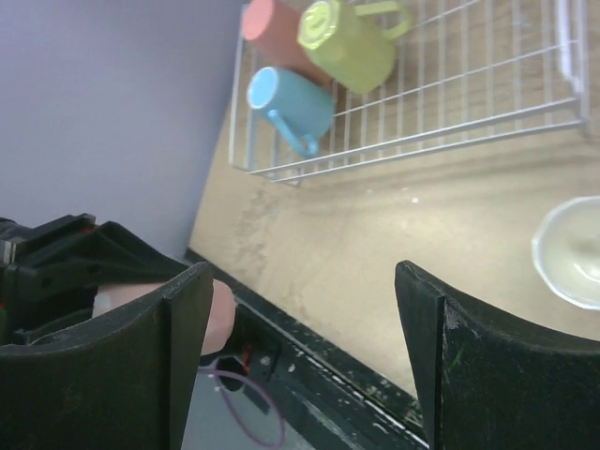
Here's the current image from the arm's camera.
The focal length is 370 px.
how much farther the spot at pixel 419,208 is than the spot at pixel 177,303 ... 36 cm
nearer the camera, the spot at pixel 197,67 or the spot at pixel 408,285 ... the spot at pixel 408,285
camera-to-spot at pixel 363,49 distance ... 43 cm
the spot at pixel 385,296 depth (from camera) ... 49 cm
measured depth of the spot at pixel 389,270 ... 49 cm
